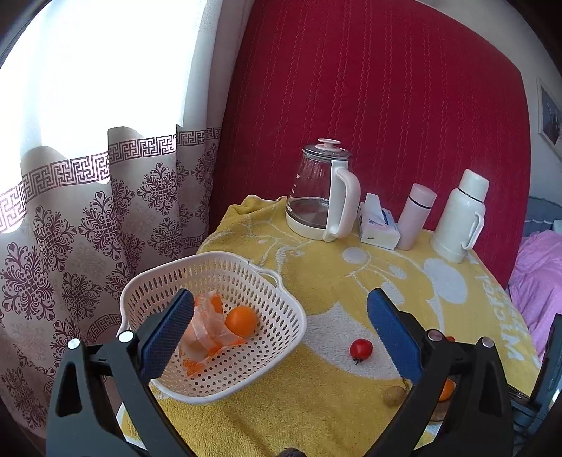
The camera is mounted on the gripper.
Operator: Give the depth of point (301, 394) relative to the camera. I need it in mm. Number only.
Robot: 184
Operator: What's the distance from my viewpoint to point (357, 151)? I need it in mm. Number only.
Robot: 783
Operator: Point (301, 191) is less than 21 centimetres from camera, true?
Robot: no
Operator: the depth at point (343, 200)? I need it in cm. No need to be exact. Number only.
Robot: 40
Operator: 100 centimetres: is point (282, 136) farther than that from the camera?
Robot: no
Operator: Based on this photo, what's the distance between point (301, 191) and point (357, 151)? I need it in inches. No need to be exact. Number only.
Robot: 19
